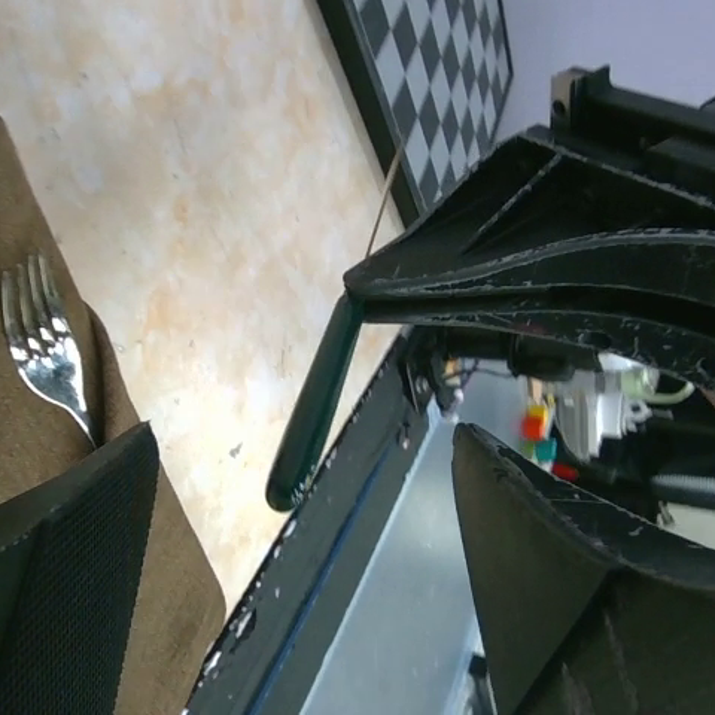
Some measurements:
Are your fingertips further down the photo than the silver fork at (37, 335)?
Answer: yep
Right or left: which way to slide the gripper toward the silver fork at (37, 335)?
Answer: left
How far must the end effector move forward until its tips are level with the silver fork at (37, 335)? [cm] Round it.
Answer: 6
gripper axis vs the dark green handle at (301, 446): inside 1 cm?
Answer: nope
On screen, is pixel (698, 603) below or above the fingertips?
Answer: below
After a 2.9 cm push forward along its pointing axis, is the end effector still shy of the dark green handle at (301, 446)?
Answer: nope
